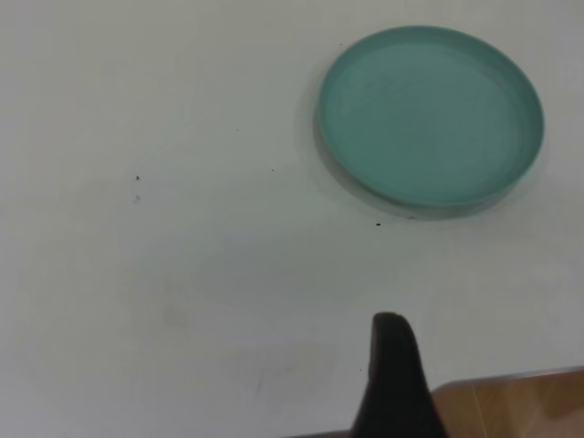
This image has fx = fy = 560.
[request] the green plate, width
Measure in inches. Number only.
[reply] 8.0
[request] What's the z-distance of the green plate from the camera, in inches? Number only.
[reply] 20.5
